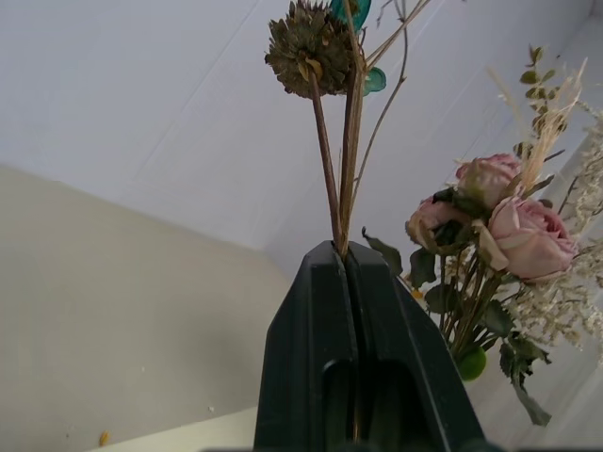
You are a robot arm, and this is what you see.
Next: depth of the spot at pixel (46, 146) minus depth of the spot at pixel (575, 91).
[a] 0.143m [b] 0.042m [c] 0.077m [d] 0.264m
[d] 0.264m
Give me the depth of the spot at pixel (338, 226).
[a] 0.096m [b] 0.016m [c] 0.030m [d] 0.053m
[a] 0.096m
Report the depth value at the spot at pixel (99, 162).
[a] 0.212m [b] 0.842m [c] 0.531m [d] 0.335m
[c] 0.531m
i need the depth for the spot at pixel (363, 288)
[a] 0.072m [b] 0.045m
[a] 0.072m
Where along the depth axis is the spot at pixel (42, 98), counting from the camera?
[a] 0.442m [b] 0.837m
[a] 0.442m
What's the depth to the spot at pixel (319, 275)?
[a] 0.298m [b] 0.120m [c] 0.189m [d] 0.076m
[d] 0.076m
